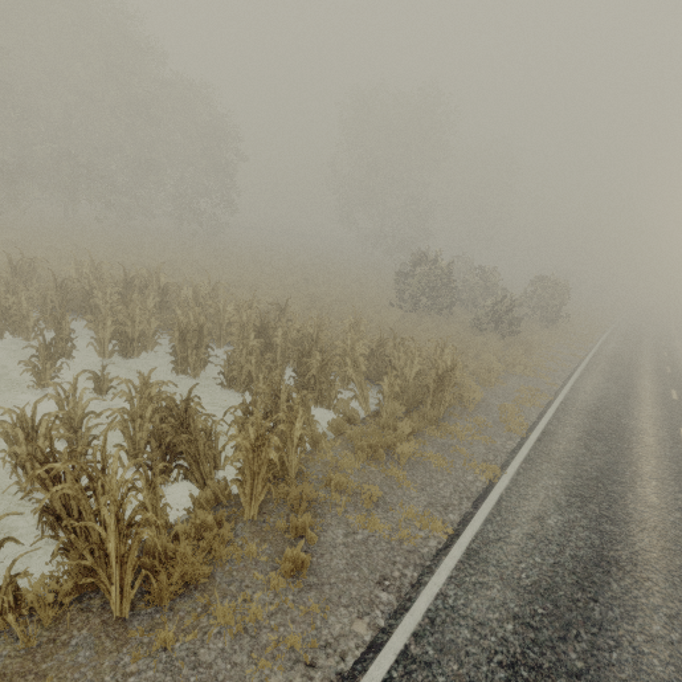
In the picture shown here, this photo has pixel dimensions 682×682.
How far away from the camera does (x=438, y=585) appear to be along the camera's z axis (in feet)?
18.3

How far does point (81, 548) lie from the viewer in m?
4.71

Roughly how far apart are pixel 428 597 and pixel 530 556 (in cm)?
207

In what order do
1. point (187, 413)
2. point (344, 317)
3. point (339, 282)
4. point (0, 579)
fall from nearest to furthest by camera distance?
point (0, 579) < point (187, 413) < point (344, 317) < point (339, 282)

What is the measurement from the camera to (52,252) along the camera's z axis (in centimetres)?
2076

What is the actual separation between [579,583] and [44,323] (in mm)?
14529

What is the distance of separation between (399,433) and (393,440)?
47 cm

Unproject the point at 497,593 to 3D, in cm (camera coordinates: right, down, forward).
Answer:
(215, 348, 554)

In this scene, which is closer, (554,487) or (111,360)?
(554,487)

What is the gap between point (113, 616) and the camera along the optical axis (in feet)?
15.2

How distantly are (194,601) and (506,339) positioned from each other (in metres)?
20.0

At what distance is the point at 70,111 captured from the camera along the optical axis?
30.4 meters

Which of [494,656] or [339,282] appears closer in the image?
[494,656]

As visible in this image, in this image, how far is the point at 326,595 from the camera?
5.32 meters

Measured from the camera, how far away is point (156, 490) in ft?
18.3

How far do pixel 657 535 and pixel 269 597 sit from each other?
7055 mm

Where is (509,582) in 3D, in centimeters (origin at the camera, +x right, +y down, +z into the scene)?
(241, 345, 578)

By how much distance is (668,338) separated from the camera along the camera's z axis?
34.2 metres

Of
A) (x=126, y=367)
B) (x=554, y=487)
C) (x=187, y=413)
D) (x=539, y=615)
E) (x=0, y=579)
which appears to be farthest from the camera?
(x=126, y=367)

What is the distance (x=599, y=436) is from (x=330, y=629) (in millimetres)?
9955

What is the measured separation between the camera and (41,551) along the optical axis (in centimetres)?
619

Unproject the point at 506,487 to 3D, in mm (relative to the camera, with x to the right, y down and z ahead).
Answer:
(3333, 2964, 8236)

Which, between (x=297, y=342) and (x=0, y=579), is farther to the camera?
(x=297, y=342)
